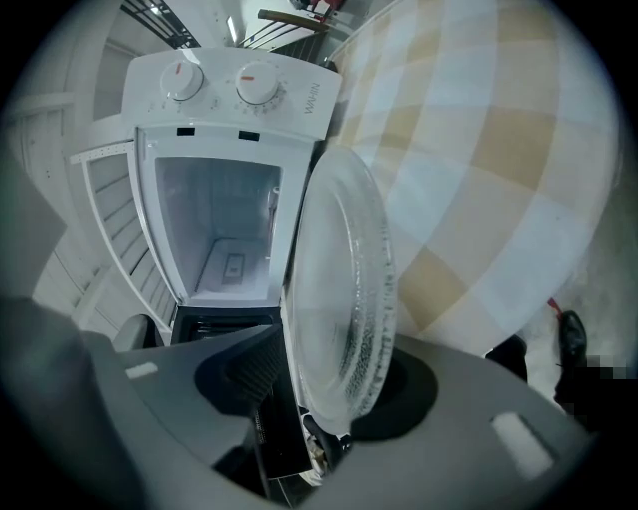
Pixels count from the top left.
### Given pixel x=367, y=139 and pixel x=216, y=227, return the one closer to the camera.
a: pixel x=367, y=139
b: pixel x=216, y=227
a

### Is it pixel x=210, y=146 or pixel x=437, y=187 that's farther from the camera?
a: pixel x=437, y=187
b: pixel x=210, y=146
b

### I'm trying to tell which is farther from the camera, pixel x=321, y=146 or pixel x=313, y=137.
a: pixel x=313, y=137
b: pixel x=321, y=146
b

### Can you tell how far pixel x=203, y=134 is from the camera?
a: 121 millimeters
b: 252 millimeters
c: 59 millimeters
a

